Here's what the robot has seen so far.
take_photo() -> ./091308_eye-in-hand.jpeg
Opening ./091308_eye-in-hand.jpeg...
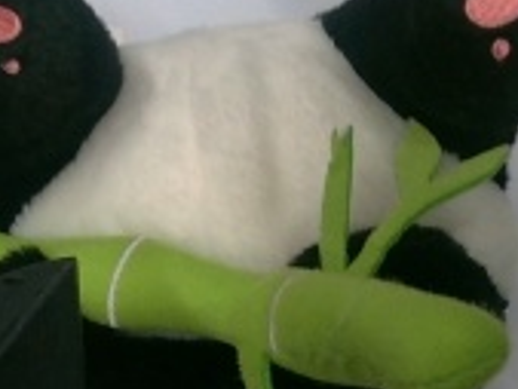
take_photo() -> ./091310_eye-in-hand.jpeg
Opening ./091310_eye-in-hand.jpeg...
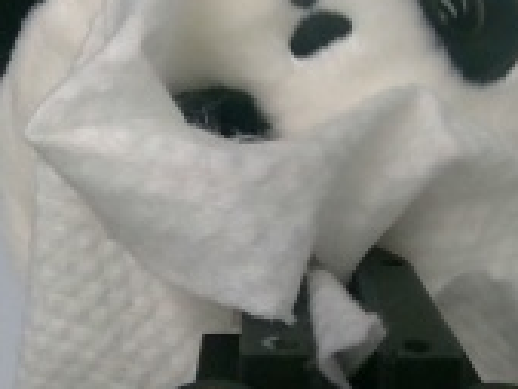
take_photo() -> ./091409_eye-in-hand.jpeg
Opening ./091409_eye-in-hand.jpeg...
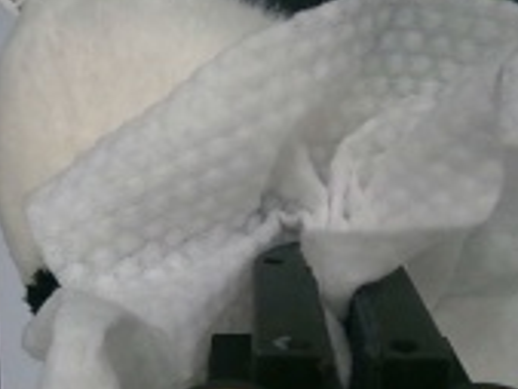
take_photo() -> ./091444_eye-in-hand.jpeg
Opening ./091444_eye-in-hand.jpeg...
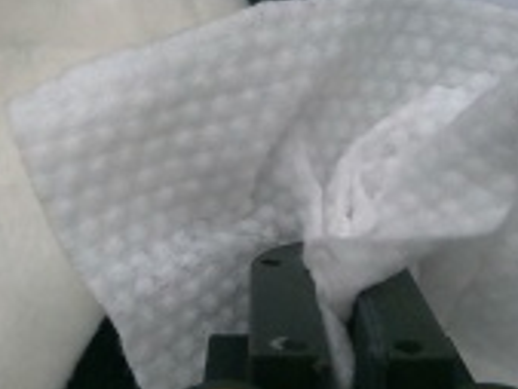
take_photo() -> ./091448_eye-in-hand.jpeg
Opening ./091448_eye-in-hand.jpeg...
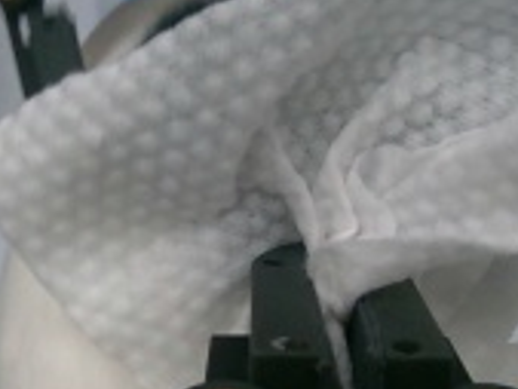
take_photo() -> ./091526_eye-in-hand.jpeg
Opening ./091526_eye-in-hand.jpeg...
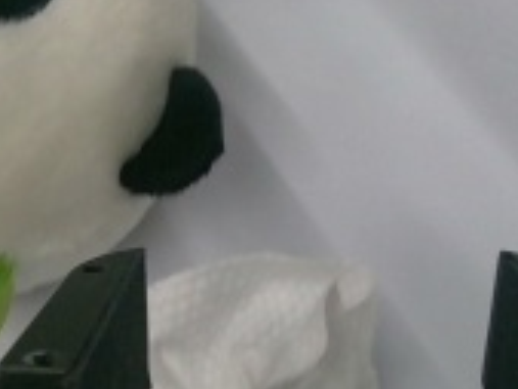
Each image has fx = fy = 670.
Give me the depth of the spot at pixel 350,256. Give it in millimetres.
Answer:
211
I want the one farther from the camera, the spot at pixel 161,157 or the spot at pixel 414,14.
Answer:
spot at pixel 414,14
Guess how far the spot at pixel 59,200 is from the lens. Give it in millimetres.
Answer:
173
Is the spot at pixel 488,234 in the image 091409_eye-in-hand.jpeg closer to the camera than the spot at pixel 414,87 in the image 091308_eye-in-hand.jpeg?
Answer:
yep
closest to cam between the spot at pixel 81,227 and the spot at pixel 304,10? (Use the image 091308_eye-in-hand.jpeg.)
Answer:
spot at pixel 81,227
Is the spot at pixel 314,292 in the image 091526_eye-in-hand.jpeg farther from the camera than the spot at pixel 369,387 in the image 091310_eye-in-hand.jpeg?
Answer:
yep
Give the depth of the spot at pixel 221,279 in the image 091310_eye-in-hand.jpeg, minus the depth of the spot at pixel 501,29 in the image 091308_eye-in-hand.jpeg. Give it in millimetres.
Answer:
-54
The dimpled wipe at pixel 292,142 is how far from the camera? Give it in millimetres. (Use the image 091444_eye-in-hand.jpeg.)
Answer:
110
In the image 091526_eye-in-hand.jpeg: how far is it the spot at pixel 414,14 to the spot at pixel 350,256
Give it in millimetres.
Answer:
105
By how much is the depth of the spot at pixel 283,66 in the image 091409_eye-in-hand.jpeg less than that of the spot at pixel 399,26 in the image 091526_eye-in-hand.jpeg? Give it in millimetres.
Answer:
164
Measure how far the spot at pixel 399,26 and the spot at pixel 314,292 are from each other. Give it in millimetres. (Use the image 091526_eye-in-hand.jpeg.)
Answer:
128
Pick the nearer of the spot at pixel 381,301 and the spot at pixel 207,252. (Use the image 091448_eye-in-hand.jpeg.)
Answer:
spot at pixel 381,301
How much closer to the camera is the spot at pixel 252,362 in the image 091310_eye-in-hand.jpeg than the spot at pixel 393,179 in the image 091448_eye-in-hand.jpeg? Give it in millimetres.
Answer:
30
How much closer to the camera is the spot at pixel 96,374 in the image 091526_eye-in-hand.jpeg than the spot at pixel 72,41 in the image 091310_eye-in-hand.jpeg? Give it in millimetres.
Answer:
32
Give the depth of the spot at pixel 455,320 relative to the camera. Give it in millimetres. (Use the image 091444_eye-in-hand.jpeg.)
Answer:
113
